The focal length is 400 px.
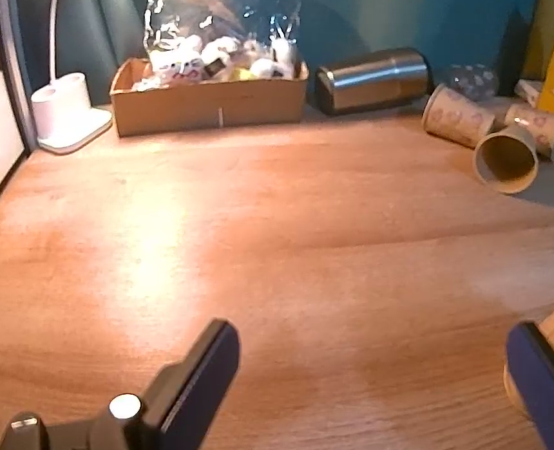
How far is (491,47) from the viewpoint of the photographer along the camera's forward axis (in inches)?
22.20

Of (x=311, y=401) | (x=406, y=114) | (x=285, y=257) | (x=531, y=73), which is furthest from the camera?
(x=531, y=73)

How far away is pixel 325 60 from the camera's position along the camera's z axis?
0.594 metres

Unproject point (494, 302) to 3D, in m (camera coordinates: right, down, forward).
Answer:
(0.173, 0.064, 0.281)

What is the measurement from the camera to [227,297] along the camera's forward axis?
300 mm

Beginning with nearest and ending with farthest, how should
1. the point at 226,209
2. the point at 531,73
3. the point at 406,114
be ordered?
the point at 226,209 → the point at 406,114 → the point at 531,73

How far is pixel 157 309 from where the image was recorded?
29.1 centimetres

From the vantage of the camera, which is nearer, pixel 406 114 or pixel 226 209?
pixel 226 209

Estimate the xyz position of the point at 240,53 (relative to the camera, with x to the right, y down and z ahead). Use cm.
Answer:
(-5.6, -22.3, 48.6)

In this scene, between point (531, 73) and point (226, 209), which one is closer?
point (226, 209)

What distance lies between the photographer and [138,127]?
0.488m

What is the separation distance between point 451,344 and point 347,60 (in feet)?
1.348

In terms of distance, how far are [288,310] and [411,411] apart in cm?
11.4

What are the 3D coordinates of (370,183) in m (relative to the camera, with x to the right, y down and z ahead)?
(0.098, -0.045, 0.408)

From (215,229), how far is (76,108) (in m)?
0.312

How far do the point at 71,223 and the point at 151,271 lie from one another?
12.4cm

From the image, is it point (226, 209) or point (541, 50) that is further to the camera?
point (541, 50)

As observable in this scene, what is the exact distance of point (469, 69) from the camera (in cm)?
55.3

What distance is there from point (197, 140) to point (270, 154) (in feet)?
0.325

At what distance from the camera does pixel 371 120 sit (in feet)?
1.716

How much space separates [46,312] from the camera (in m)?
0.286

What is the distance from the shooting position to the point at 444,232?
1.140ft

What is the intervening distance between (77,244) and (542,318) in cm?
41.9
